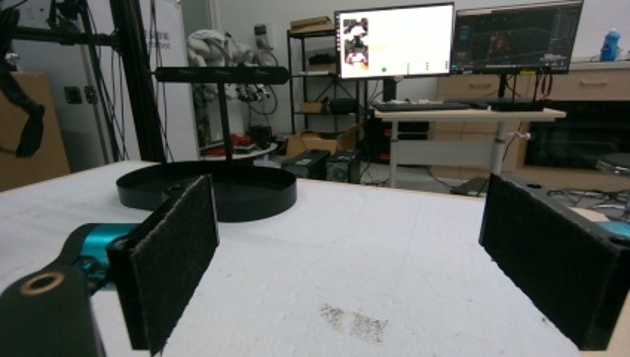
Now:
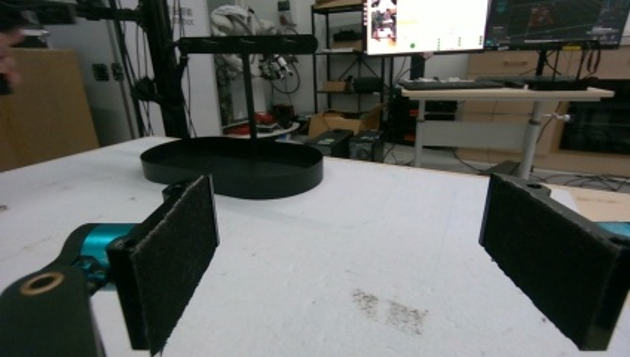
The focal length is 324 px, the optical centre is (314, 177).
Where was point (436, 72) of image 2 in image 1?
[407, 94]
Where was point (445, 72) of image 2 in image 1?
[415, 94]
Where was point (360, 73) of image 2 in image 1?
[336, 95]
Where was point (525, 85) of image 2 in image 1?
[488, 106]
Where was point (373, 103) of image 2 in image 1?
[349, 123]
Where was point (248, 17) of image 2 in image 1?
[225, 40]
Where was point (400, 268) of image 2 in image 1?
[365, 283]
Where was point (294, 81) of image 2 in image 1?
[272, 102]
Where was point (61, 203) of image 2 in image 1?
[34, 230]
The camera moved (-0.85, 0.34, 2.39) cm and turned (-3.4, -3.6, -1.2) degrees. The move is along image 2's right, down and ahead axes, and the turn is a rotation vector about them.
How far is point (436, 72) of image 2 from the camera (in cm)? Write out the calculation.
Match in image 1: (407, 94)
Lens distortion: small
Without the rotation = (407, 94) rotated by (3.4, 3.6, 1.2) degrees = (433, 73)
Parallax in x = 433 - 436 = -3 px, too small to triangulate
Depth by eye ≈ 288.3 cm
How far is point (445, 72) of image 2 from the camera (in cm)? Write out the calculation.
Match in image 1: (415, 94)
Lens distortion: small
Without the rotation = (415, 94) rotated by (3.4, 3.6, 1.2) degrees = (442, 73)
Parallax in x = 442 - 445 = -3 px, too small to triangulate
Depth by eye ≈ 284.1 cm
